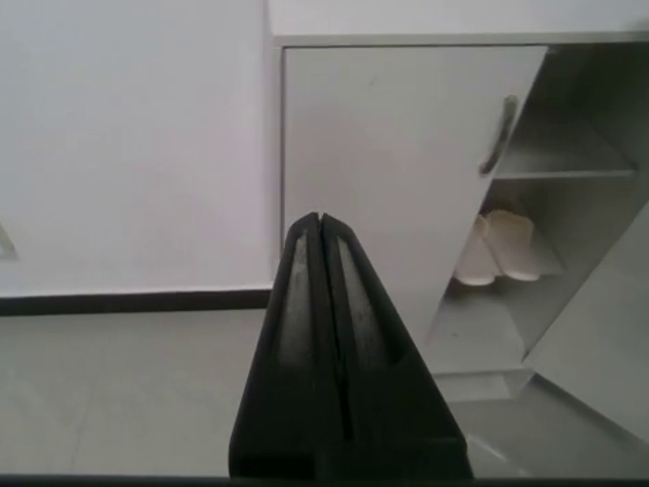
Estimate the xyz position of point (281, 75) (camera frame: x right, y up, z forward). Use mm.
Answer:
(-39, 150, 398)

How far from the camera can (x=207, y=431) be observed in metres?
0.918

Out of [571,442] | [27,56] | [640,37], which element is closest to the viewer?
[640,37]

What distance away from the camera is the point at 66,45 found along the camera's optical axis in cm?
63.1

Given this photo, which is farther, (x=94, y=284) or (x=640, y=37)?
(x=94, y=284)

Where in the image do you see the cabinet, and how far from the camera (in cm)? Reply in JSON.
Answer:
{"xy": [394, 161], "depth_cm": 49.6}

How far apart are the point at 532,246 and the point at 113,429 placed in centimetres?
91.6

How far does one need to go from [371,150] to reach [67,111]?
0.537 meters

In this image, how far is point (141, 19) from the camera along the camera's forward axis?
624 millimetres

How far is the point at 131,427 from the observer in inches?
35.68

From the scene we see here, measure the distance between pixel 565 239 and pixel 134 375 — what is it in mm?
926

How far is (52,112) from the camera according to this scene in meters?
0.698

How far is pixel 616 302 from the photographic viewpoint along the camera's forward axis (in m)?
0.733

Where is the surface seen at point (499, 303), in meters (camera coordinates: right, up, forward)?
(0.389, -0.135, 1.035)

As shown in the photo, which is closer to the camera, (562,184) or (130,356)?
(562,184)

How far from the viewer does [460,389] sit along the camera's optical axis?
1.025 m

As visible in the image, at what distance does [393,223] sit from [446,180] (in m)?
0.081

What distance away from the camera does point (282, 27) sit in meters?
0.381
